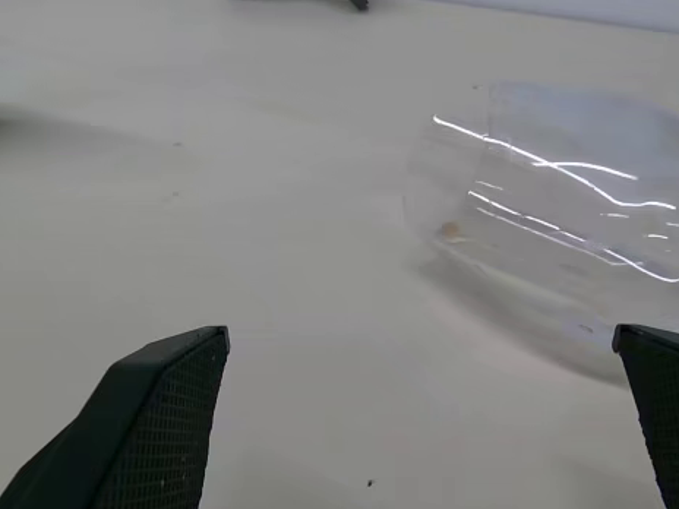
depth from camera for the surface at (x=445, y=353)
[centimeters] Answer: About 16.3 centimeters.
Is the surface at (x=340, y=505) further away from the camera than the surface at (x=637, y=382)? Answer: Yes.
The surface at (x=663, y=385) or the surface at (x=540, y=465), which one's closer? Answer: The surface at (x=663, y=385).
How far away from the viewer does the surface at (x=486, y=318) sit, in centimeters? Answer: About 17.6 centimeters.
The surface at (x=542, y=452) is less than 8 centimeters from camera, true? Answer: No.
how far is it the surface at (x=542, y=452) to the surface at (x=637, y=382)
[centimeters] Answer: About 4.5 centimeters.
